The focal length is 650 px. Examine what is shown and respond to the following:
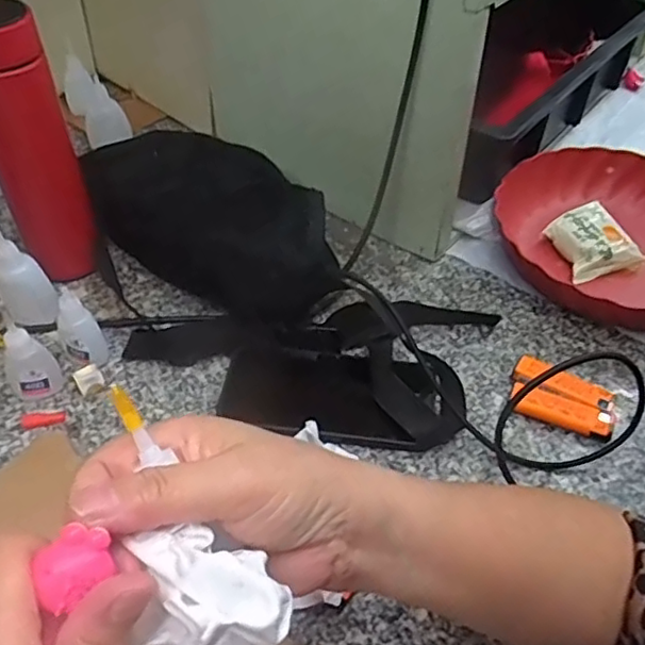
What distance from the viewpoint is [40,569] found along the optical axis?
20.3 cm

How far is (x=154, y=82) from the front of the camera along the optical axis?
2.657 feet

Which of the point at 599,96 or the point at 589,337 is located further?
the point at 599,96

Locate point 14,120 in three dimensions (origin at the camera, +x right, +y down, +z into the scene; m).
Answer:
(-0.233, -0.153, 0.508)

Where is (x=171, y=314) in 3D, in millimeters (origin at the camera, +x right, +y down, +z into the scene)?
(-131, -7, 577)

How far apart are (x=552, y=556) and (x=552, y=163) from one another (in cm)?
48.3

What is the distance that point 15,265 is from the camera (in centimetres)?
53.2

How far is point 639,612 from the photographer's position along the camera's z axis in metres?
0.307

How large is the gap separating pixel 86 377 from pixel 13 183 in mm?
172

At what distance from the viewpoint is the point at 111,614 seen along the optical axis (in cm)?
19.6

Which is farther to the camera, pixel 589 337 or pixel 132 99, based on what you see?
pixel 132 99

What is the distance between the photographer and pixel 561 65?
2.434 ft

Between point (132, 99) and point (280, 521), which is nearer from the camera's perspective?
point (280, 521)

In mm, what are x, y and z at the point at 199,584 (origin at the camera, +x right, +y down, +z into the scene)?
(-40, 85, 212)

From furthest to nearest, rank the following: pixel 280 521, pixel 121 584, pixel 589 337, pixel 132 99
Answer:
pixel 132 99
pixel 589 337
pixel 280 521
pixel 121 584

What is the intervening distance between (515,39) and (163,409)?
1.658ft

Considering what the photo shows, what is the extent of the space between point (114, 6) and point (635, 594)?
2.598ft

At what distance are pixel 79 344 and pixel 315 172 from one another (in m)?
0.284

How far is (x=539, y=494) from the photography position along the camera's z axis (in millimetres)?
340

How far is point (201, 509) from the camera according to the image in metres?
0.230

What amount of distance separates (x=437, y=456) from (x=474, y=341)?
4.94 inches

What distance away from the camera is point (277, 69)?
24.16 inches

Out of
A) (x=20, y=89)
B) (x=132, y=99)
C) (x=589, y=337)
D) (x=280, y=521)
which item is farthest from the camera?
(x=132, y=99)
